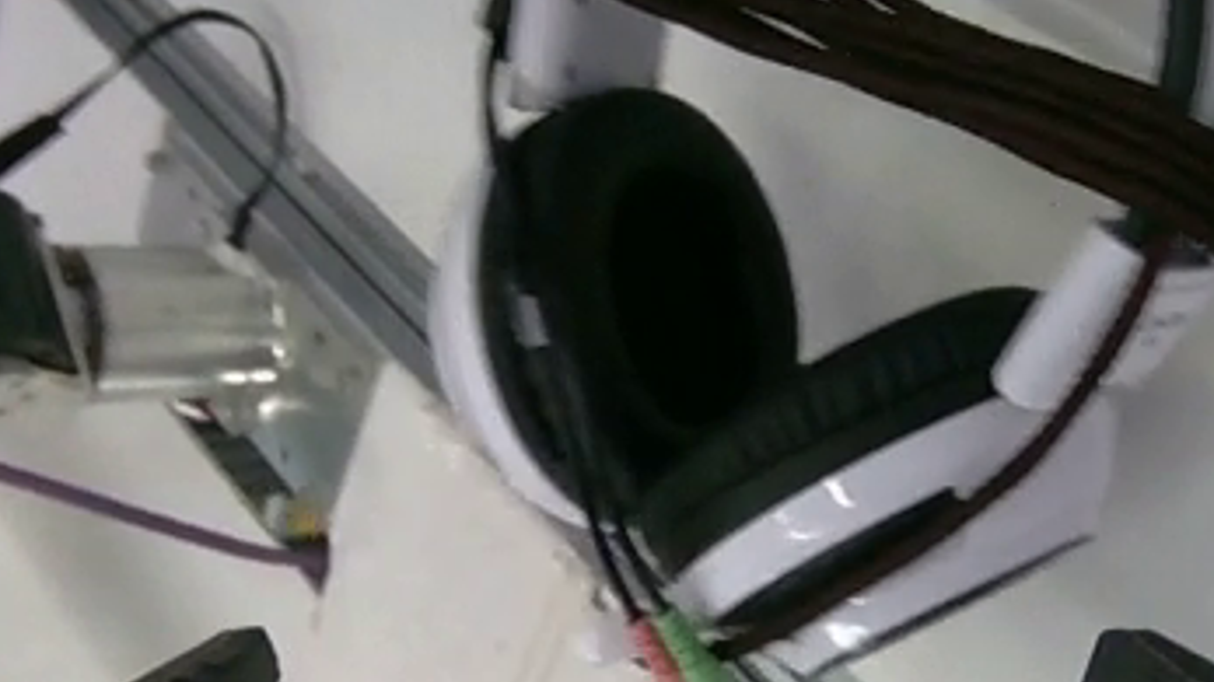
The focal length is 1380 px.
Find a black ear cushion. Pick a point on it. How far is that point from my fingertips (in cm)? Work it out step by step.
Where the fingertips would meet: at (677, 656), depth ≈ 14.9 cm
Black ear cushion: at (907, 375), depth ≈ 25.2 cm
Ahead = object depth - fingertip depth = 25.2 - 14.9 = 10.3 cm
Right of the fingertips ≈ 4.1 cm
Down from the fingertips ≈ -3.5 cm
Straight-line distance = √(ahead² + right² + down²) = √(10.3² + 4.1² + (-3.5)²) = 11.6 cm
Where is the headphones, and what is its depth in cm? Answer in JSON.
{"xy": [613, 299], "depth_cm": 29.0}
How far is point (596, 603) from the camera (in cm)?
47.0
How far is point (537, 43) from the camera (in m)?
0.299
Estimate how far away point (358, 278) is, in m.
0.554
